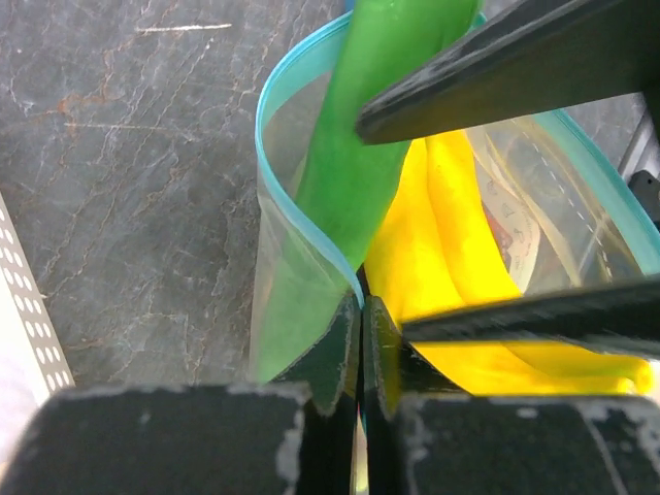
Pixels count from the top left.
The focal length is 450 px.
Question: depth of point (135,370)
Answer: Maybe 30.0 cm.

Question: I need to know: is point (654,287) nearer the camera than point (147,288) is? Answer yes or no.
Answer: Yes

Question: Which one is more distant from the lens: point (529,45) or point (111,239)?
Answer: Point (111,239), it's more distant.

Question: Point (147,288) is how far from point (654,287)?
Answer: That's roughly 30.0 cm.

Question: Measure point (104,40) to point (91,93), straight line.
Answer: Just about 4.2 cm.

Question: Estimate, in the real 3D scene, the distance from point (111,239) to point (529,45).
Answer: I get 29.7 cm.

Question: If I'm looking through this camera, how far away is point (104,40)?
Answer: The depth is 33.3 cm.

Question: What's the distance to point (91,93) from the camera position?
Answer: 32.4 cm.

